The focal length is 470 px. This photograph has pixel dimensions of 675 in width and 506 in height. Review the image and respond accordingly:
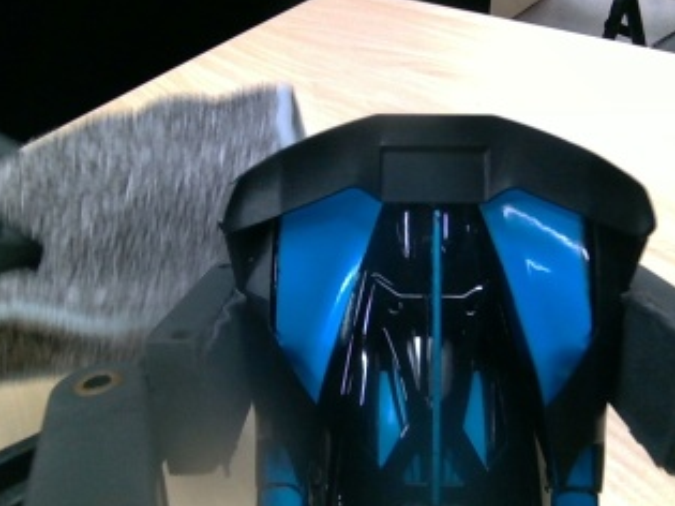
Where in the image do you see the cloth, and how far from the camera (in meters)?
(108,221), 0.136 meters

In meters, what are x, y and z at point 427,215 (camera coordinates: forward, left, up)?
(0.072, -0.014, 0.006)

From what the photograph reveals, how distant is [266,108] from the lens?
0.490ft

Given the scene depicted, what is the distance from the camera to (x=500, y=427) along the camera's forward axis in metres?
0.07

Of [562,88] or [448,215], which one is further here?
[562,88]

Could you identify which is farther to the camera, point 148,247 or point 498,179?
point 148,247

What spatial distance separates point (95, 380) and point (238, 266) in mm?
26

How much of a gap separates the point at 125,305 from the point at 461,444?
10.2 centimetres

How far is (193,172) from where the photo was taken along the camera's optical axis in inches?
5.27

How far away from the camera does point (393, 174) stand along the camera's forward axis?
0.238 feet

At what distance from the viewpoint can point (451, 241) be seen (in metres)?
0.07

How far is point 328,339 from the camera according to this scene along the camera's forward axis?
74 mm

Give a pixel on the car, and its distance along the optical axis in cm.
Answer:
(429, 262), 7.3 cm

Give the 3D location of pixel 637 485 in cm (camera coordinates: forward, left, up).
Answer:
(16.1, -11.0, -8.6)

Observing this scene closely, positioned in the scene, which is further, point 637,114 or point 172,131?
point 637,114

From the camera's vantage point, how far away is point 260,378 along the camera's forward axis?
0.256 ft

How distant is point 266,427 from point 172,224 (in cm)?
7.4

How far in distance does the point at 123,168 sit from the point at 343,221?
8.8 centimetres

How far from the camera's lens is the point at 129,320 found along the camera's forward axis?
0.13 metres
